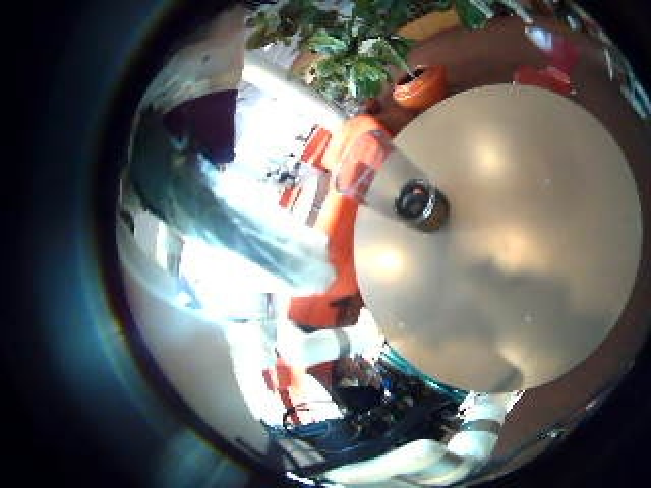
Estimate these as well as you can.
Question: At which pixel can you see a round table, and how far away, in m?
Answer: [509, 275], 0.239 m

Question: whats closer to the camera the point at [450, 102] or the point at [509, 153]
Answer: The point at [509, 153]

Question: Is it the point at [342, 78] or the point at [440, 112] that's farther from the camera?
Answer: The point at [342, 78]

